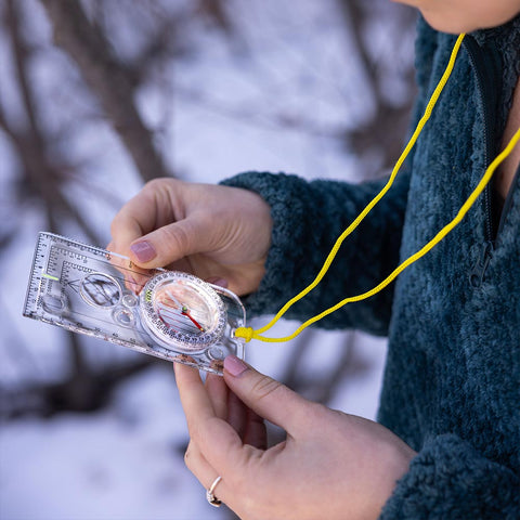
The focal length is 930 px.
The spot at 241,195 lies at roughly 56 cm from the camera.
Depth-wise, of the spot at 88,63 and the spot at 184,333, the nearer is the spot at 184,333.
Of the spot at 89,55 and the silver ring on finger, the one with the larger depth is the spot at 89,55.
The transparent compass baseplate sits 52 cm from the camera.
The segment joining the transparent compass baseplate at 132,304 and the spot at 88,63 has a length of 20 cm.
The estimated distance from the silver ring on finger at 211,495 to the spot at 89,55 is 32 cm.
